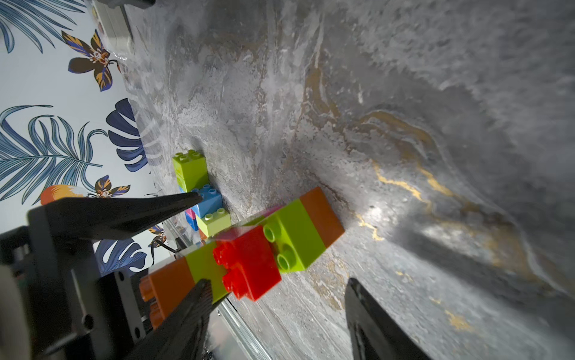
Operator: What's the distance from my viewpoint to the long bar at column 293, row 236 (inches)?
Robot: About 4.1 inches.
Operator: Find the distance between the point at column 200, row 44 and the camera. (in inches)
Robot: About 7.4 inches.
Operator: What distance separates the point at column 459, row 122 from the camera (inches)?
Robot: About 2.8 inches.
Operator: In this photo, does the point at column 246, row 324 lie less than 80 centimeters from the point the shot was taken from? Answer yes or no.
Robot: Yes.
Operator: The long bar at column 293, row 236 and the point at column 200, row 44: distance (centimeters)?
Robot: About 18.4 centimeters.
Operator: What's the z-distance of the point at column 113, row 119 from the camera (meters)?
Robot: About 0.570 meters.
